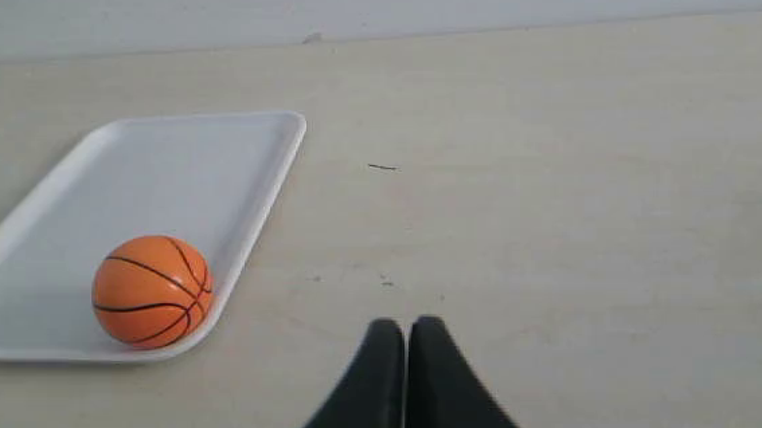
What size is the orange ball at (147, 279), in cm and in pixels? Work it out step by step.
Actual span ~ 5.9 cm
Edge pixels: (132, 239), (172, 343)
Span in pixels = sqrt((172 - 132)**2 + (343 - 239)**2) = 111 px
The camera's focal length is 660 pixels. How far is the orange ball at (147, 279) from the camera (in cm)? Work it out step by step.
Distance from the camera = focal length * actual span / span in pixels = 660 * 5.9 / 111 = 35.1 cm
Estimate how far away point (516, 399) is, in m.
0.316
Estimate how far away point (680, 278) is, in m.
0.364
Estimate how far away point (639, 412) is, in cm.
30.1
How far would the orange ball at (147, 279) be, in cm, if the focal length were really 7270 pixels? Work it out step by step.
Distance from the camera = focal length * actual span / span in pixels = 7270 * 5.9 / 111 = 386.4 cm
